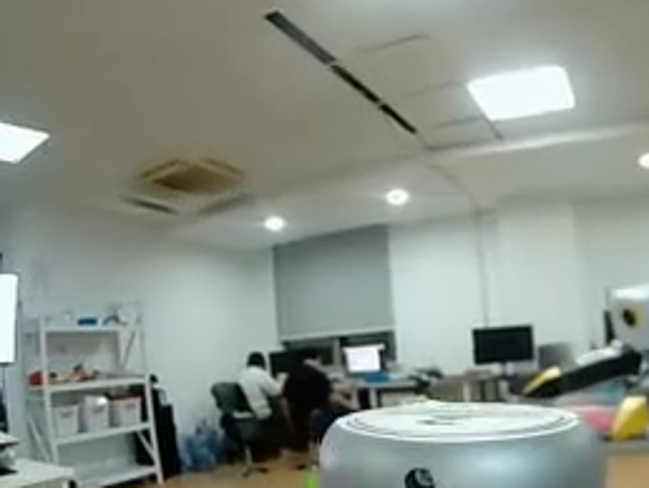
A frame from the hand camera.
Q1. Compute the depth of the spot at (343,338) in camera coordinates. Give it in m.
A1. 5.74 metres

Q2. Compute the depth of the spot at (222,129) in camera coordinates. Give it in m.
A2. 3.66 metres

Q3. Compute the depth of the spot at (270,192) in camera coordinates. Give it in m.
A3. 4.93 metres

